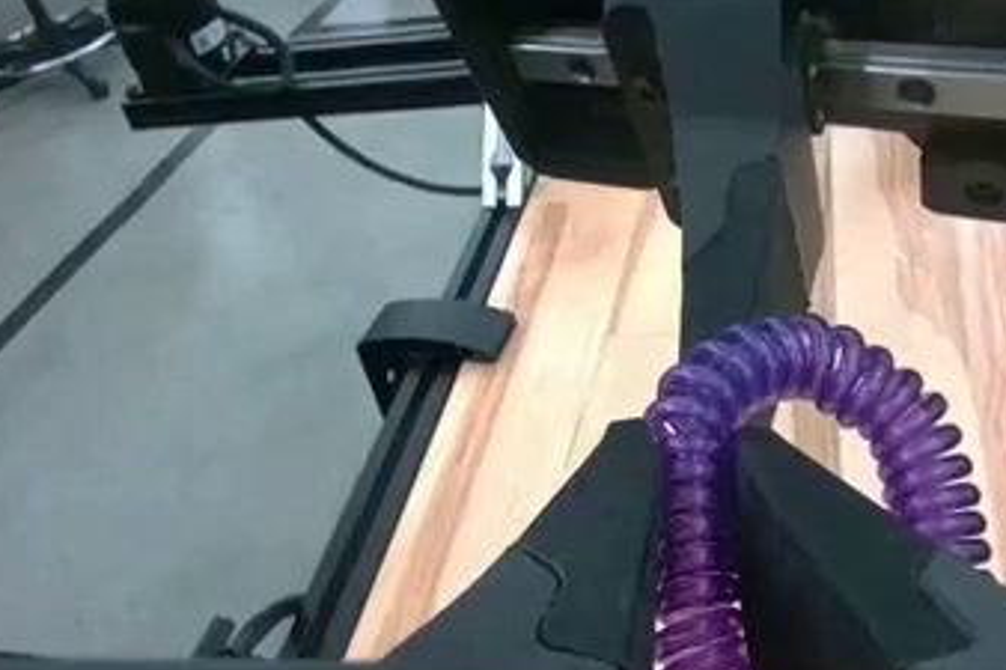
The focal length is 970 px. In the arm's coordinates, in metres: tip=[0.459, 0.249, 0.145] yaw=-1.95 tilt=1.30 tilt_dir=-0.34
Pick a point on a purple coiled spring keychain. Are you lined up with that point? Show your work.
Purple coiled spring keychain: pixel (793, 358)
Going straight down, the gripper lands at: (697, 458)
Offset right in the image ≈ 0.012 m
Offset up in the image ≈ 0.010 m
Image right, in the arm's axes = (cos(yaw), sin(yaw)) = (cos(-1.95), sin(-1.95)) = (-0.370, -0.929)
Image up, in the arm's axes = (-sin(yaw), cos(yaw)) = (0.929, -0.370)
Move = offset right × image right + offset up × image up = 0.012 × (-0.370, -0.929) + 0.010 × (0.929, -0.370) = (0.005, -0.015) m
Target = tip + move = (0.459, 0.249) + (0.005, -0.015) = (0.464, 0.234) m
Distance to move = √(0.005² + (-0.015)²) = 0.016 m
Lined up (within 0.02 m)? 0.016 < 0.02, so yes
